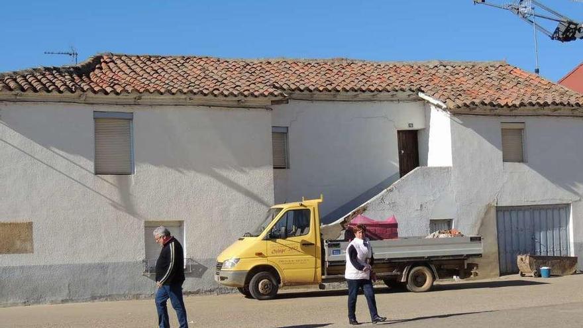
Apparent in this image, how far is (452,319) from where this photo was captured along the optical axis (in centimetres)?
1326

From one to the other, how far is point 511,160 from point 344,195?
481cm

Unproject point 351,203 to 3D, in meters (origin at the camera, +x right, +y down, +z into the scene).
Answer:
(1.66, 1.08, 22.66)

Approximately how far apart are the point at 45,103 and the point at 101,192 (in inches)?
94.1

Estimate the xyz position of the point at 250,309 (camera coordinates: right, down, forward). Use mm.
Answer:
(-782, 2799, 15750)

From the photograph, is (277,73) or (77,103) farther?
(277,73)

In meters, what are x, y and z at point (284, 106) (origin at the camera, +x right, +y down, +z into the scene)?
(-0.19, -1.55, 22.11)

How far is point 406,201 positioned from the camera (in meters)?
21.3

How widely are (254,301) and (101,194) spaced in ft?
15.2

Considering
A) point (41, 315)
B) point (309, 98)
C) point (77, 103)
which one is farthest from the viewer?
point (309, 98)

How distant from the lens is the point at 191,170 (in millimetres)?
19828

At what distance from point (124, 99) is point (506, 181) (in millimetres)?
10578

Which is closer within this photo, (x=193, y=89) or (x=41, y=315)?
(x=41, y=315)

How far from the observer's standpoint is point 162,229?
38.9 feet

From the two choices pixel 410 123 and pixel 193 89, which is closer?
pixel 193 89

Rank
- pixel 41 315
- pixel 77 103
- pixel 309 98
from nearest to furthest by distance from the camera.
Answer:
pixel 41 315, pixel 77 103, pixel 309 98

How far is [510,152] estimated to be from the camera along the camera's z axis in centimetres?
2302

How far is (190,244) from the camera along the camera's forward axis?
19.7 meters

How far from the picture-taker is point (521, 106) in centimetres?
2238

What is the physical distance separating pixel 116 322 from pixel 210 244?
5498 millimetres

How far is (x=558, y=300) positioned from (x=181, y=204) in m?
8.82

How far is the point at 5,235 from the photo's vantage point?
18250mm

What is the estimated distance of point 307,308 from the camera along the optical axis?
51.6 ft
